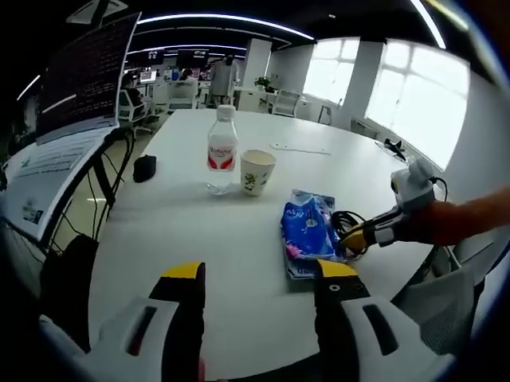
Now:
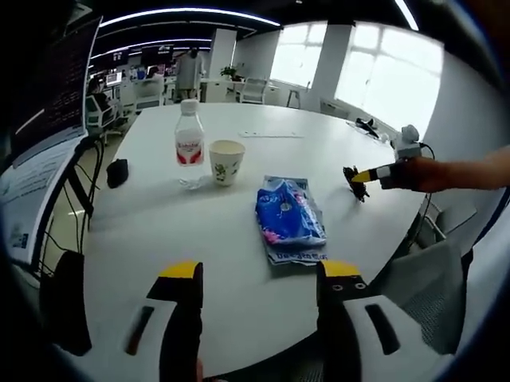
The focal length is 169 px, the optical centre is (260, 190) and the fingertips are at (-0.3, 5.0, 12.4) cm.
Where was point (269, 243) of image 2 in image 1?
[291, 258]
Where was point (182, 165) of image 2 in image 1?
[212, 170]
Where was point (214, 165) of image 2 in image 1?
[244, 173]
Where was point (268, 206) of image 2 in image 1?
[293, 220]
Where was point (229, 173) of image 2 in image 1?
[258, 183]
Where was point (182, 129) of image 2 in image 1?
[216, 134]
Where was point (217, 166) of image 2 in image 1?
[247, 175]
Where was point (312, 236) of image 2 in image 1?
[335, 255]
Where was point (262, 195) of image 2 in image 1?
[289, 208]
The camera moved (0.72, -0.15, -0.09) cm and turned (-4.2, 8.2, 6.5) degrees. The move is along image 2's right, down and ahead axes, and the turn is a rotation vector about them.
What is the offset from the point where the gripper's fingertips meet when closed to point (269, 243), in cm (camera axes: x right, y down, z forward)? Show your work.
Same point in image 1: (291, 258)
Lens distortion: small
Without the rotation = (291, 258) rotated by (4.2, -8.2, -6.5) degrees = (272, 241)
Shift in x = 272 − 269 = 3 px, too small to triangulate
Depth by eye ≈ 24.1 cm
Right of the camera ≈ 1.4 cm
Down from the camera ≈ 8.0 cm
From the fingertips = (right, down, depth) − fingertips = (1.4, 8.0, 24.1) − (-0.3, 5.0, 12.4) = (1.7, 3.0, 11.7) cm
Between the fingers? no
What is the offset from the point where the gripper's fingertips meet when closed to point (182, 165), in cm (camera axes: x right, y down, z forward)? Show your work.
Same point in image 1: (212, 170)
Lens distortion: small
Without the rotation = (212, 170) rotated by (4.2, -8.2, -6.5) degrees = (181, 163)
Shift in y = 163 − 165 = -2 px, too small to triangulate
Depth by eye ≈ 28.4 cm
Right of the camera ≈ -14.2 cm
Down from the camera ≈ -4.4 cm
From the fingertips = (right, down, depth) − fingertips = (-14.2, -4.4, 28.4) − (-0.3, 5.0, 12.4) = (-13.9, -9.4, 16.0) cm
Between the fingers? no
